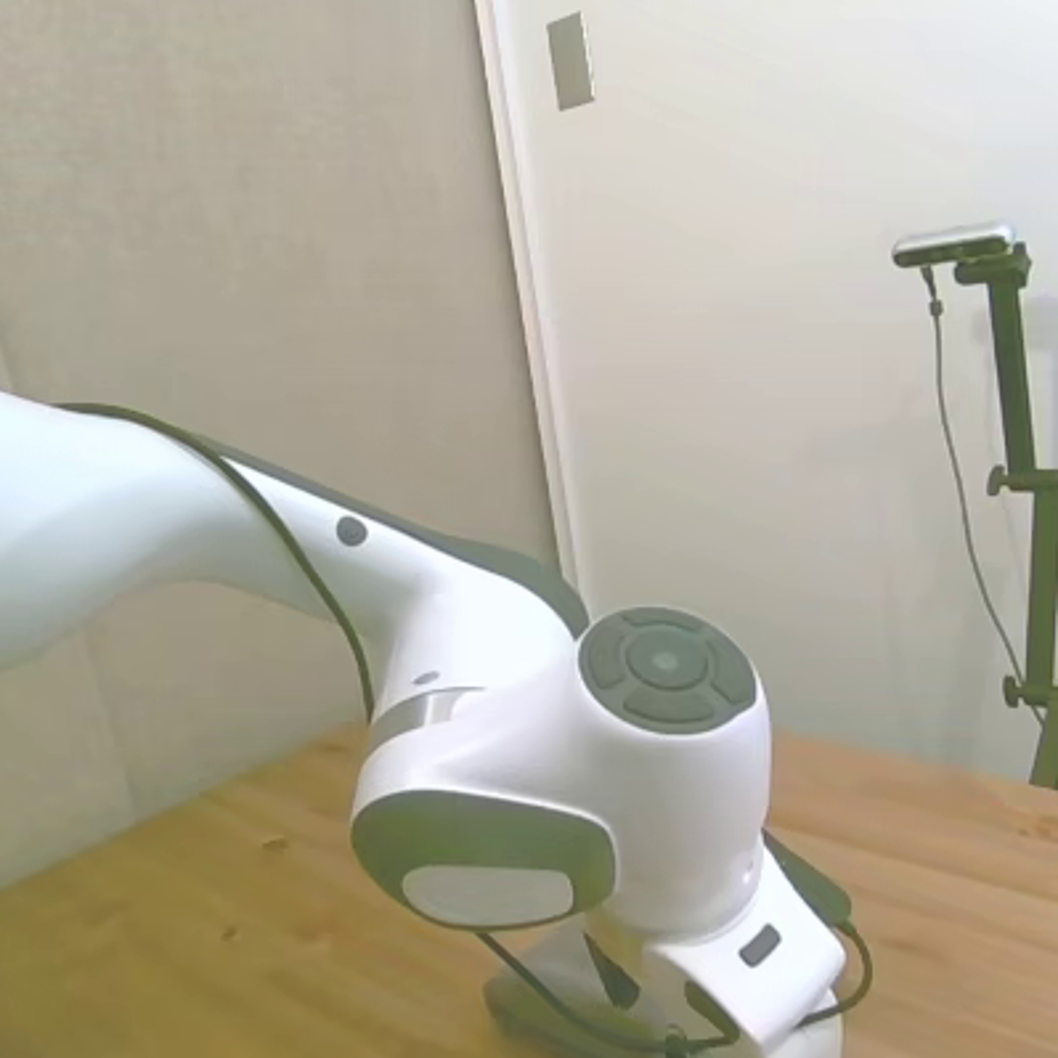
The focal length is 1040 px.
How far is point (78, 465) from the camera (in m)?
0.366
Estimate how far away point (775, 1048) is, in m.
0.470
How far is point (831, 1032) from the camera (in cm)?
48.7
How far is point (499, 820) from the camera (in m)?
0.406
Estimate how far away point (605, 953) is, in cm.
61.0
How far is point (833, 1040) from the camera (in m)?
0.491
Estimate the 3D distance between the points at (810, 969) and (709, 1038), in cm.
9.4
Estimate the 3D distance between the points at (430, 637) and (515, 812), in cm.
10.2
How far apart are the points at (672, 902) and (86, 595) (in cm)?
26.7
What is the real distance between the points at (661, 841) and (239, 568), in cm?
22.0
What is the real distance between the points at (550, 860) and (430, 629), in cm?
12.5
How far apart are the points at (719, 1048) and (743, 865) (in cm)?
12.9
